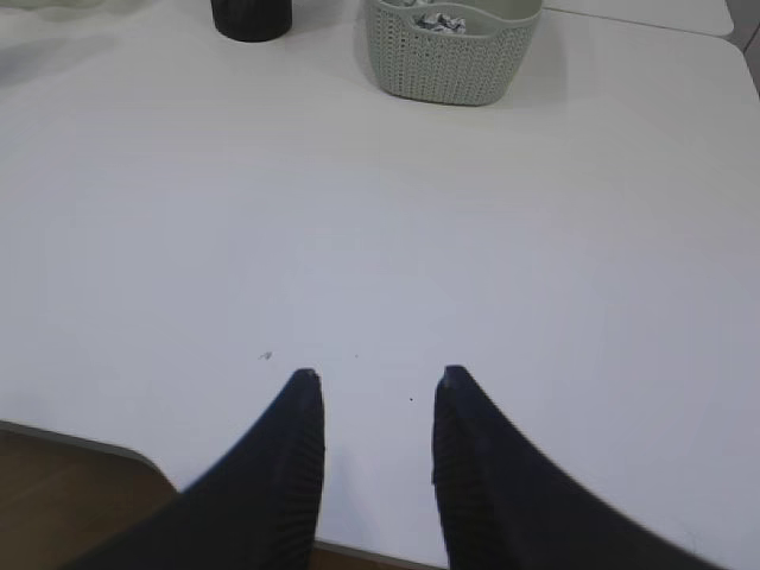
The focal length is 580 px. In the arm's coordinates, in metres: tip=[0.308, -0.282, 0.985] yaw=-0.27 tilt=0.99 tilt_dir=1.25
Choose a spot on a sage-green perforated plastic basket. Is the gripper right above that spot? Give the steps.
Sage-green perforated plastic basket: at (420, 64)
Going straight down, the gripper lands at: (338, 532)
Error right in the picture: about 0.064 m
Error up in the picture: about 0.365 m
Picture right, in the arm's axes = (cos(yaw), sin(yaw)) = (cos(-0.27), sin(-0.27)) = (0.964, -0.267)
Picture up, in the arm's axes = (-sin(yaw), cos(yaw)) = (0.267, 0.964)
Move = error right * picture right + error up * picture up = 0.064 * (0.964, -0.267) + 0.365 * (0.267, 0.964) = (0.159, 0.335) m
Target = tip + move = (0.308, -0.282) + (0.159, 0.335) = (0.467, 0.053) m
Length of the move = sqrt(0.159^2 + 0.335^2) = 0.371 m
Lined up (within 0.02 m)? 0.371 >= 0.02, so no
